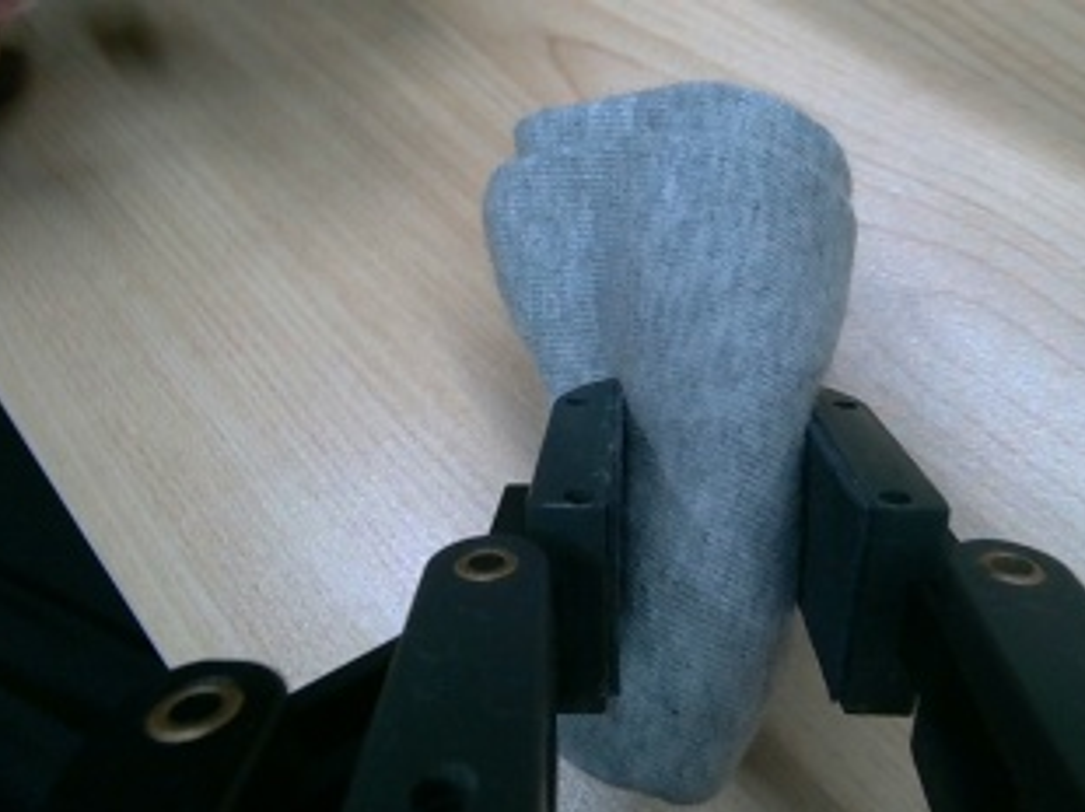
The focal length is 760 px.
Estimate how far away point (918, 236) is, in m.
0.135
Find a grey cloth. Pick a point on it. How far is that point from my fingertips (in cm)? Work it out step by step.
Where the fingertips would meet: at (698, 478), depth ≈ 11.2 cm
Grey cloth: at (673, 225), depth ≈ 8.5 cm
Forward = object depth - fingertip depth = 8.5 - 11.2 = -2.7 cm
Right of the fingertips ≈ -0.5 cm
Down from the fingertips ≈ -3.0 cm
Total distance = sqrt(forward^2 + right^2 + down^2) = sqrt((-2.7)^2 + (-0.5)^2 + (-3.0)^2) = 4.1 cm
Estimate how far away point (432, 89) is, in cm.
16.8
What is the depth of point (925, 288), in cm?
13.1
